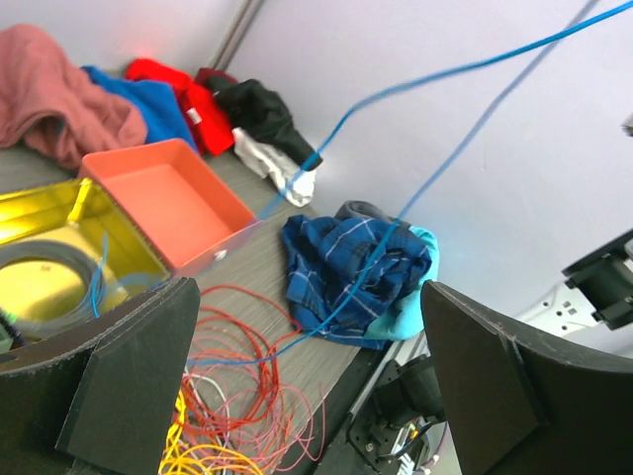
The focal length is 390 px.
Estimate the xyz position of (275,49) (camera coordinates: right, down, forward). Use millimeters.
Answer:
(-93, -420, 857)

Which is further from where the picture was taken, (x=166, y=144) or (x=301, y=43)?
(x=301, y=43)

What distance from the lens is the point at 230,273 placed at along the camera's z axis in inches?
23.68

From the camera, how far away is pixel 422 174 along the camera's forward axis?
787 mm

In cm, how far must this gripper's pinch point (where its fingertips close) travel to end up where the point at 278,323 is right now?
46.5

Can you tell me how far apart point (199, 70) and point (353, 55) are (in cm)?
33.6

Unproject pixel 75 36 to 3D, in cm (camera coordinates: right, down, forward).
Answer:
(-39.9, -33.6, 63.4)

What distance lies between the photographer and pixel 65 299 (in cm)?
42.4

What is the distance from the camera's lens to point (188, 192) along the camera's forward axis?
65.2 cm

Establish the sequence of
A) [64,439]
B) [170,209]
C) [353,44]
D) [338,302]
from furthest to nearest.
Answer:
[353,44] > [338,302] > [170,209] > [64,439]

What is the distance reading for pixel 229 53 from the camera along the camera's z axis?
0.902 metres

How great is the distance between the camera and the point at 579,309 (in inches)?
18.51

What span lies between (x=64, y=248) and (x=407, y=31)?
2.201 ft

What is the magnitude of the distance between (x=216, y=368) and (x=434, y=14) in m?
0.692

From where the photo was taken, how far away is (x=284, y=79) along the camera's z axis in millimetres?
869

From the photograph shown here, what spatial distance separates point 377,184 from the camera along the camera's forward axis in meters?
0.839

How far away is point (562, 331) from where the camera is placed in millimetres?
477

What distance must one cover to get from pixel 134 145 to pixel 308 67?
1.402 feet

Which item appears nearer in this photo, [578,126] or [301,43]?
[578,126]

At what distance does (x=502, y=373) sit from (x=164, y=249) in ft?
1.745

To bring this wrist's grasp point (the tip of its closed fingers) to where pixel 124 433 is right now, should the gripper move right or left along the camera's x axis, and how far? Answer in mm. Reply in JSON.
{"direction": "left", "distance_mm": 42}

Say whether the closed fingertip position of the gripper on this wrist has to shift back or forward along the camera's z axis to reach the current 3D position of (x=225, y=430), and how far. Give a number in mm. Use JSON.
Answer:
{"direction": "forward", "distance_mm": 284}

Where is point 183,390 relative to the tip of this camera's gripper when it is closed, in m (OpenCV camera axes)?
(-0.148, 0.152, 0.286)

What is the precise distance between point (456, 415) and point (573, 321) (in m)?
0.453

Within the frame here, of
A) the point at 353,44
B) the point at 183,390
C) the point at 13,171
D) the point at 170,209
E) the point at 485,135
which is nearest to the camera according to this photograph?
the point at 183,390

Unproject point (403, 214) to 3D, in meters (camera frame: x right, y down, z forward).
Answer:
(0.183, -0.054, 0.831)

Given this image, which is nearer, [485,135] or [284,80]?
[485,135]
